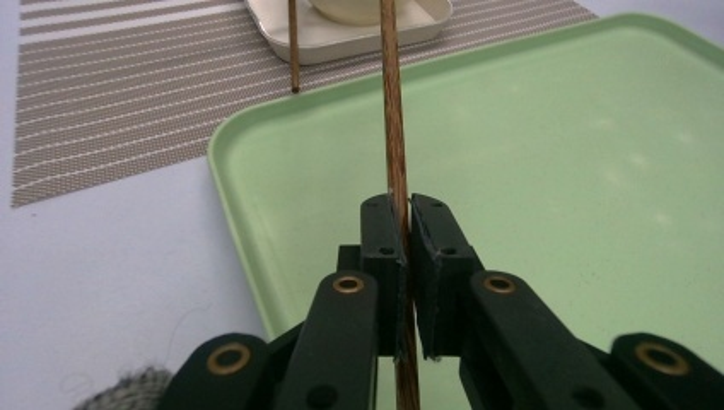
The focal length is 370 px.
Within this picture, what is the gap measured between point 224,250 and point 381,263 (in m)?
0.12

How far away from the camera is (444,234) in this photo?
0.08 meters

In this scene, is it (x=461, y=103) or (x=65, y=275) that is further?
(x=461, y=103)

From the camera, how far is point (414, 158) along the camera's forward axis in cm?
20.8

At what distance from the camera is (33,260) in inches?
6.34

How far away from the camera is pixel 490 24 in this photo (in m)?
0.31

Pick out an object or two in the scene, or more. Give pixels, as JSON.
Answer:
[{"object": "thin brown wooden chopstick", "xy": [391, 111]}, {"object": "bowl", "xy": [364, 7]}]

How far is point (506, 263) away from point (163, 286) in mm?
154

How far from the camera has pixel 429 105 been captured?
0.776 feet

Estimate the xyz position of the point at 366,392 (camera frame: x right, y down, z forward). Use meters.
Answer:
(0.001, 0.024, 0.047)

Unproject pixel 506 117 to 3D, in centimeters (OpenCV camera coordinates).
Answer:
(9.2, -5.5, 23.4)

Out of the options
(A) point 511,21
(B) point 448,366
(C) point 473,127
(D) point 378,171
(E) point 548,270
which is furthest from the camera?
(A) point 511,21

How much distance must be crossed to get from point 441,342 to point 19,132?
0.830ft

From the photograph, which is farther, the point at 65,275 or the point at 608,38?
the point at 608,38

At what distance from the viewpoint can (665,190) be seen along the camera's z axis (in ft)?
0.68

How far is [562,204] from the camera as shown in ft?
0.64

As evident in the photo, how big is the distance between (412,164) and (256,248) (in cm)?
9.4

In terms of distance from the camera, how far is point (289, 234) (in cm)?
17.5
